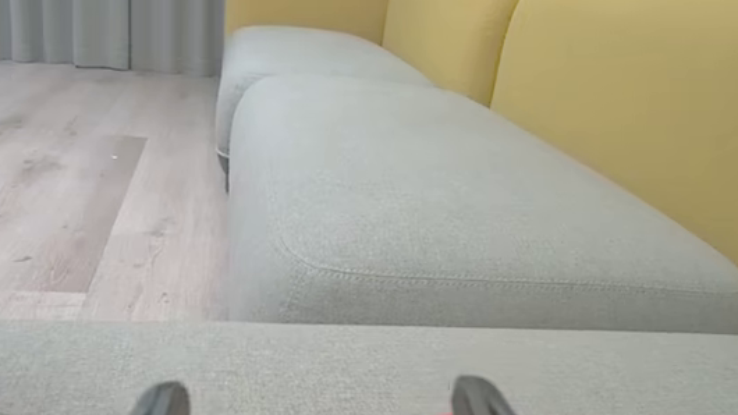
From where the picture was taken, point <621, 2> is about 1.27 m away.
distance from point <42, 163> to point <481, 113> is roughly 1.28 m
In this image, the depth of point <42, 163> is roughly 1.96 m.
